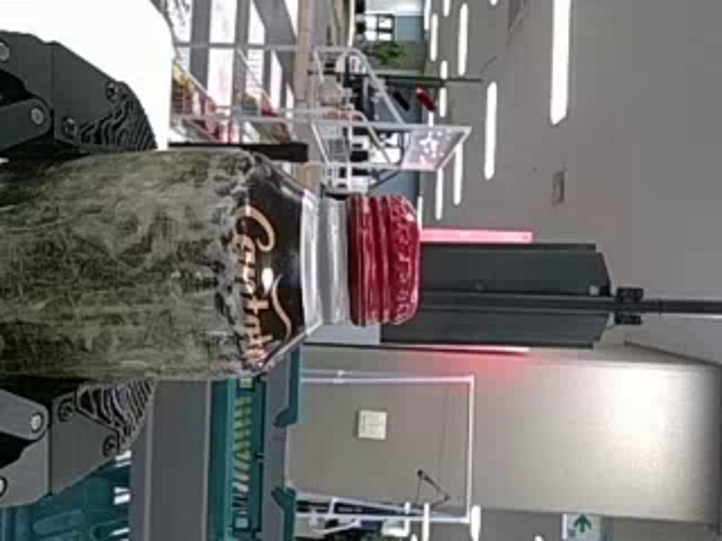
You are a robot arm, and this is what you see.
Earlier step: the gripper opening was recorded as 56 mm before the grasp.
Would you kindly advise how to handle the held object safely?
Keep a steady, moderate grip around its body so that it doesn't slip or get crushed.

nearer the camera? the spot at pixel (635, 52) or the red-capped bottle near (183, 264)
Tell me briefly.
The red-capped bottle near (183, 264), by the look of it.

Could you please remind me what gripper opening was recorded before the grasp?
56 mm

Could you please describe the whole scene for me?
A gripper with black fingers is holding a bottle with a red cap and a dark label in a large indoor room, and the view is turned on its side. Behind it are a teal and grey crate-like object, a white wire rack and a tall dark object with glowing red edges. Bright strip lights run along the ceiling, and a green exit-style sign is visible.

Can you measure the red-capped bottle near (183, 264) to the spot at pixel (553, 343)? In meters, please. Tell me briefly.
Roughly 1.71 m in a straight line.

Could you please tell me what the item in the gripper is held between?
Two black gripper fingers

